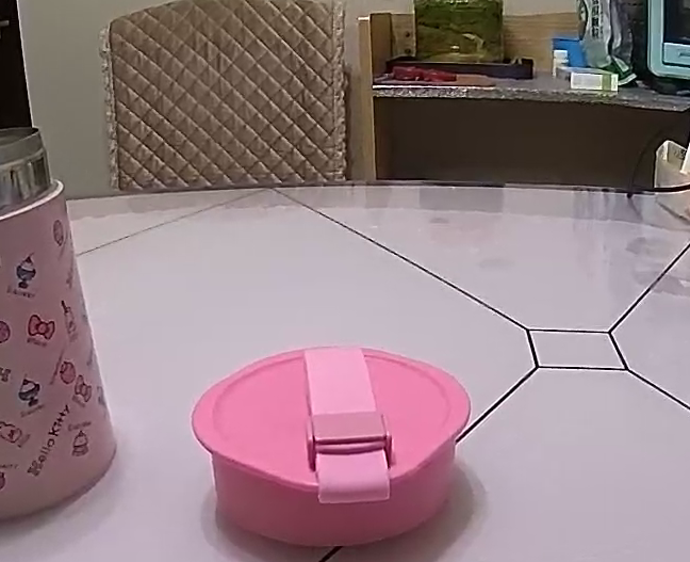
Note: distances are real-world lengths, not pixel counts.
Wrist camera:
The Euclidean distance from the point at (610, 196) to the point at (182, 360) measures 45.6 centimeters.
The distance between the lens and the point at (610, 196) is 68.8 centimeters.
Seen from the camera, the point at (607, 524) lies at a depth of 25.0 centimeters.
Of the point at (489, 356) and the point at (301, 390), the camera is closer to the point at (301, 390).
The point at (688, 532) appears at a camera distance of 24.4 centimeters.
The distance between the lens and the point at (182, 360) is 38.3 centimeters.
